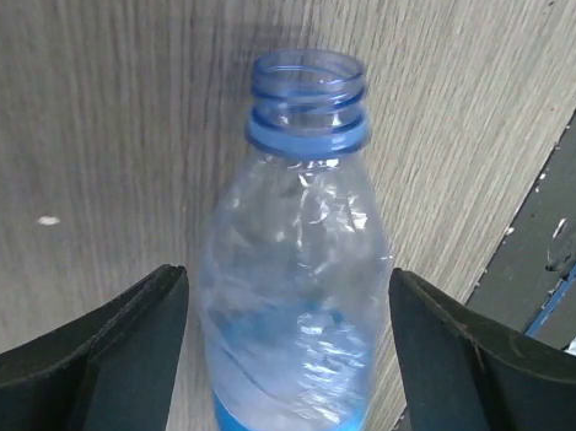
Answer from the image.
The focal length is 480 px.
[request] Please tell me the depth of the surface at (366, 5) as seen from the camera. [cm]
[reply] 13.6 cm.
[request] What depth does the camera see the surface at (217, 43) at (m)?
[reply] 0.132 m.
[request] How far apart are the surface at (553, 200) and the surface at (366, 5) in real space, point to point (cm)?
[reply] 13.8 cm.
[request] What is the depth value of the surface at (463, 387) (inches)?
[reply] 3.2 in.
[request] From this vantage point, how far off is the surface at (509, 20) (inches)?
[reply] 5.9 in.
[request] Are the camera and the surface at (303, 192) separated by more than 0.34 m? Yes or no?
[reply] No.
